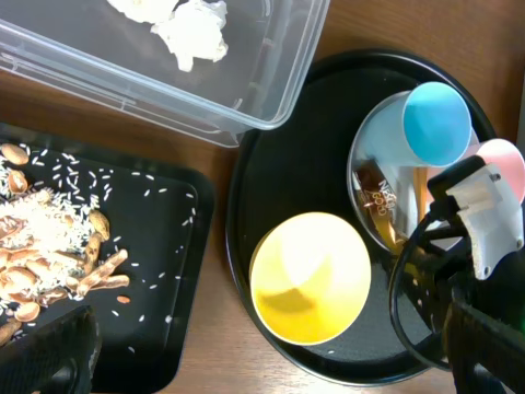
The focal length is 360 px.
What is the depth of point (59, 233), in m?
0.291
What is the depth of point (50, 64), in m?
0.290
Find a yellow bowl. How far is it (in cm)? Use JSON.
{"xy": [311, 262], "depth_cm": 36.8}
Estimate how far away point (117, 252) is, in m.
0.308
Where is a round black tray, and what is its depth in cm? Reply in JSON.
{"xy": [289, 178], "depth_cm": 36.5}
